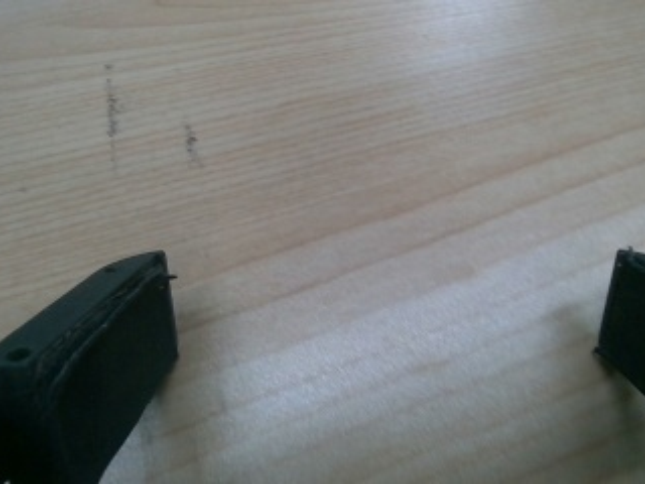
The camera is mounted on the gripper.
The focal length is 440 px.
Along the viewing direction, how far away is the point at (115,190), in m? Digits only. 0.12
Order the point at (69,49) and the point at (347,190) by distance to the camera: which is closest? point at (347,190)
What's the camera depth reading for the point at (113,89), in m? Digits only. 0.13
Guess how far the point at (7,372) is from the lens. In m, please. Digits only. 0.05
What is the direct line distance between the point at (593,176) and the point at (347,190), in m? Digits only. 0.07
From the camera, how far is the point at (593,176), in m? Digits only. 0.11
I want to know how far the point at (113,89) is from the point at (337,238). In m, please. Digits only. 0.08
